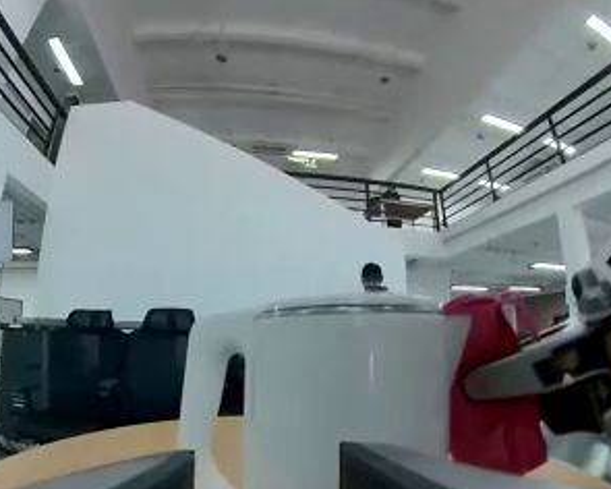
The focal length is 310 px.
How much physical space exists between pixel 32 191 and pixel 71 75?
10.589 ft

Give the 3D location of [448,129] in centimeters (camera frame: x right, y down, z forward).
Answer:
(310.2, -253.8, 657.2)

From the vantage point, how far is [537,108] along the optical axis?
19.568 ft

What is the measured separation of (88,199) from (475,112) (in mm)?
6905

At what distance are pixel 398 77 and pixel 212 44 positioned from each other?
3646 mm

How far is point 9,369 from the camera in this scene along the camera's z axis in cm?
167.6

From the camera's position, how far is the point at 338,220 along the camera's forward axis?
144.40 inches

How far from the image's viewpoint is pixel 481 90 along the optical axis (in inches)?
211.28

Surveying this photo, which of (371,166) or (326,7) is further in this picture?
(371,166)

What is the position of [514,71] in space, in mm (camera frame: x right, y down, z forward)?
(3893, -3294, 5126)

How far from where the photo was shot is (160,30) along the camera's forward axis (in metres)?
4.733

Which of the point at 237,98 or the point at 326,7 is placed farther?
the point at 237,98

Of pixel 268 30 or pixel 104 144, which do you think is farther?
pixel 268 30

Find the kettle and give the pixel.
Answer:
(326, 469)

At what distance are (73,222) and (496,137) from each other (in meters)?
8.399

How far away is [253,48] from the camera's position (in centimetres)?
538.2

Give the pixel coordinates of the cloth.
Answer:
[496,432]

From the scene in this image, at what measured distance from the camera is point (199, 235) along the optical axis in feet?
10.355

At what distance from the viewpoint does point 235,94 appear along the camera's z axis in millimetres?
6349
